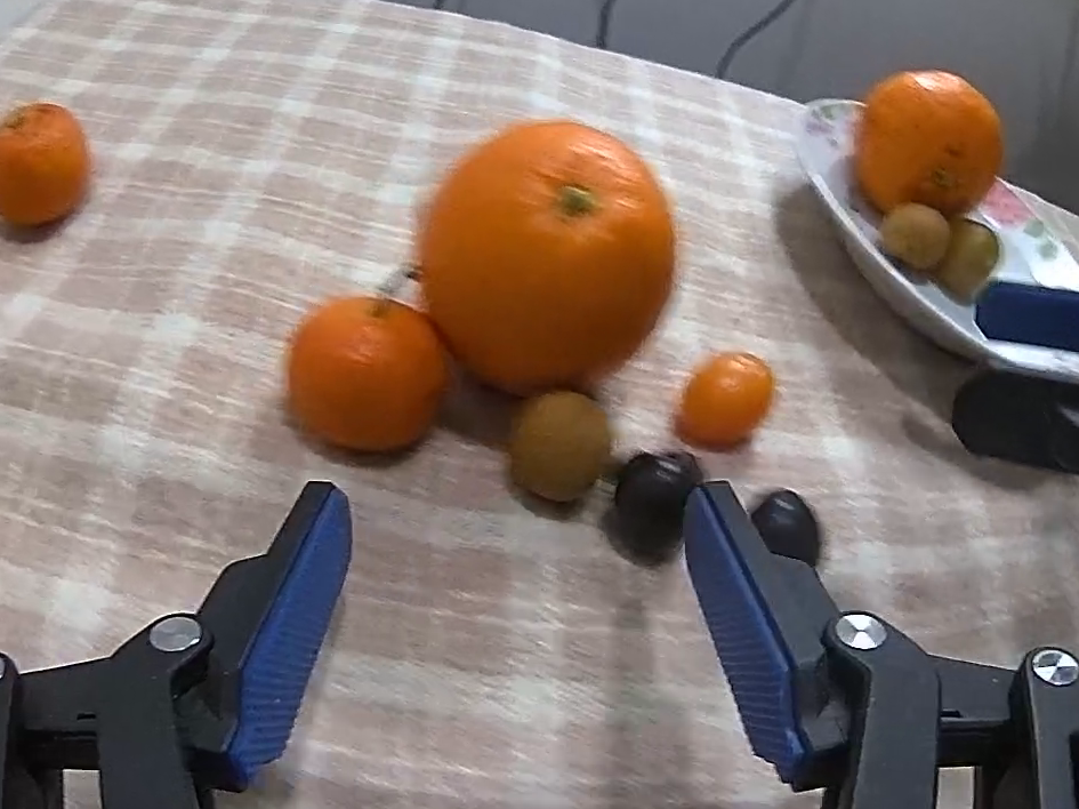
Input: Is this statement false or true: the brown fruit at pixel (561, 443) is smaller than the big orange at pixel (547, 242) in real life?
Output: True
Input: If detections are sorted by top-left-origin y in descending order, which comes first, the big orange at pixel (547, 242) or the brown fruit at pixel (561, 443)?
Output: The brown fruit
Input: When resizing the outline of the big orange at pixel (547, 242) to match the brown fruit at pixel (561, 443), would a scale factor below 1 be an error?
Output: No
